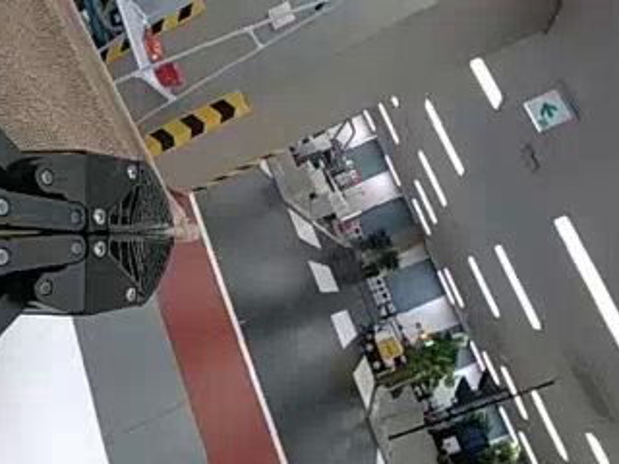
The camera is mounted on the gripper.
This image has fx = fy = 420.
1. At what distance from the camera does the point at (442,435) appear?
about 12.40 m
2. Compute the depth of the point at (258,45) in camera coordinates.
about 2.23 m
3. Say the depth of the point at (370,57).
about 2.25 m
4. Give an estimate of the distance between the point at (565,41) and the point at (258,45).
about 1.89 m
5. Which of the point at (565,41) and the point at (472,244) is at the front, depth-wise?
the point at (565,41)
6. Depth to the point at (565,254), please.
about 3.87 m
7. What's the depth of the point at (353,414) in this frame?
about 5.36 m
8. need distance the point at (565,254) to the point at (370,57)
about 2.86 m
